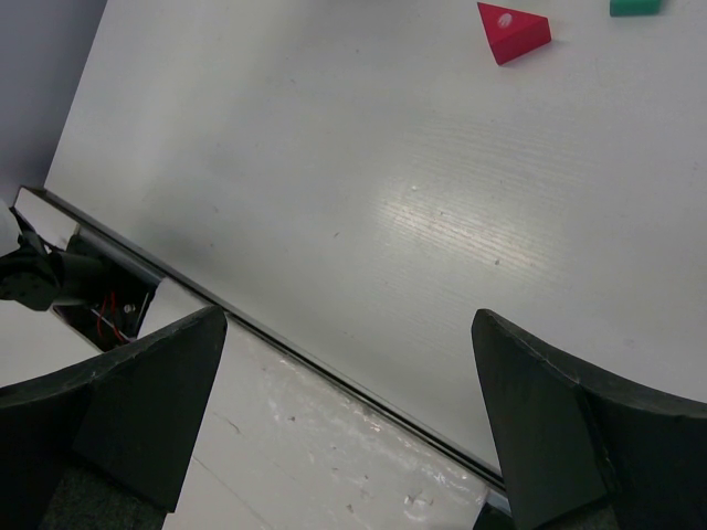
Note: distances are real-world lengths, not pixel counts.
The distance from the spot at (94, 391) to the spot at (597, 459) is 8.8 cm.
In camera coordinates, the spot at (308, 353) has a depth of 39.7 cm.
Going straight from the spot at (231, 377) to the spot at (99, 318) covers 24.0 cm.
